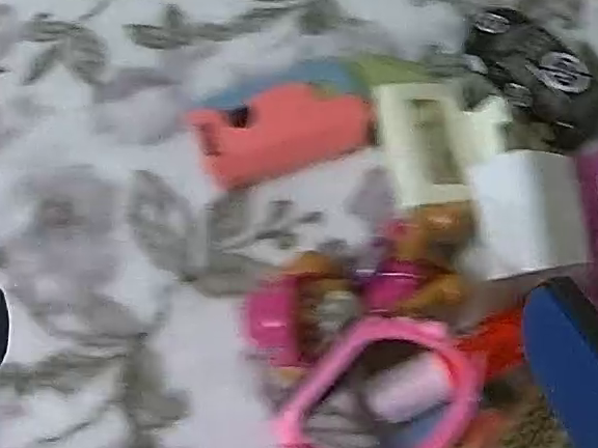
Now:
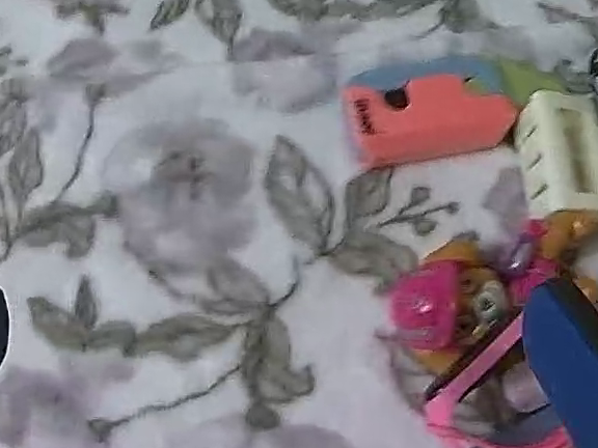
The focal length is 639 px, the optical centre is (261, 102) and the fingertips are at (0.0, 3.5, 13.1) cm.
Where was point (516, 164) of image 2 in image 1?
[380, 164]
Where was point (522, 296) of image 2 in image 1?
[387, 301]
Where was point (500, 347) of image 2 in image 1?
[344, 360]
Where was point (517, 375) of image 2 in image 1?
[384, 385]
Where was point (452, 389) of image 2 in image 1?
[297, 406]
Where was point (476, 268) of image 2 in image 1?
[320, 279]
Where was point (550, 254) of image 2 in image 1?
[410, 255]
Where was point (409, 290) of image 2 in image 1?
[259, 310]
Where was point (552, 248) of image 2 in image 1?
[412, 248]
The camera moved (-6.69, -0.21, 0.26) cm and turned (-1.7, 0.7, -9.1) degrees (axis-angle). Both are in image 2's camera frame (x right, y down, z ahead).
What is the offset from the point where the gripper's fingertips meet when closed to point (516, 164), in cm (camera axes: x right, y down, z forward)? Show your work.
In image 1: (380, 164)
Lens distortion: too large to triangulate
Estimated depth ≈ 25.9 cm
Right of the camera ≈ 11.0 cm
Down from the camera ≈ 2.7 cm
Offset = (right, down, depth) - fingertips = (11.0, 2.7, 25.9) - (0.0, 3.5, 13.1) = (11.0, -0.8, 12.8) cm
Between the fingers? no
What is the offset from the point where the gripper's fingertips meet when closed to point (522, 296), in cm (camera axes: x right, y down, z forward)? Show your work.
In image 1: (387, 301)
Lens distortion: too large to triangulate
Estimated depth ≈ 20.7 cm
Right of the camera ≈ 9.3 cm
Down from the camera ≈ 6.9 cm
Offset = (right, down, depth) - fingertips = (9.3, 6.9, 20.7) - (0.0, 3.5, 13.1) = (9.3, 3.4, 7.6) cm
Between the fingers? no
